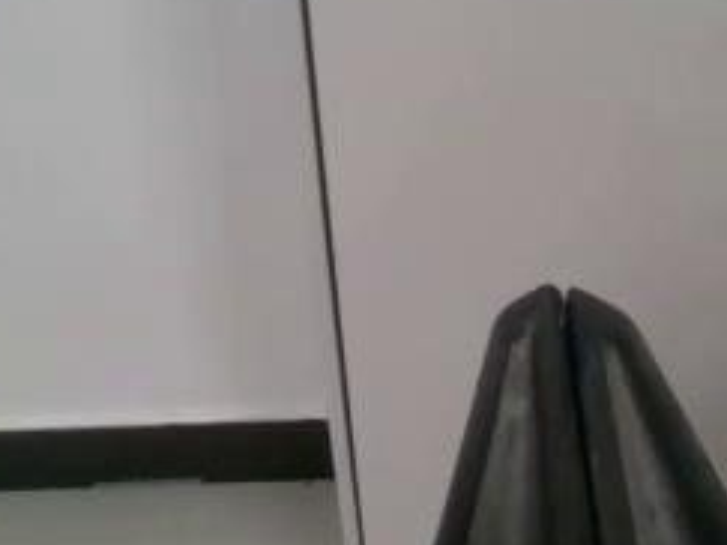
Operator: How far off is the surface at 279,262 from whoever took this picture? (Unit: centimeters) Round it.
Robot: 84 centimeters
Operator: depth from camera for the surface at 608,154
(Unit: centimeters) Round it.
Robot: 50 centimeters
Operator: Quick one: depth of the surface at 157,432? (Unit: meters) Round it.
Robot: 0.94 meters
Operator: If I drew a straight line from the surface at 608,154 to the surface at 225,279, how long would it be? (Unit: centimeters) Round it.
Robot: 44 centimeters
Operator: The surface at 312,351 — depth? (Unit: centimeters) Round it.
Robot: 89 centimeters
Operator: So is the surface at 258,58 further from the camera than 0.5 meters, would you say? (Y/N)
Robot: Y
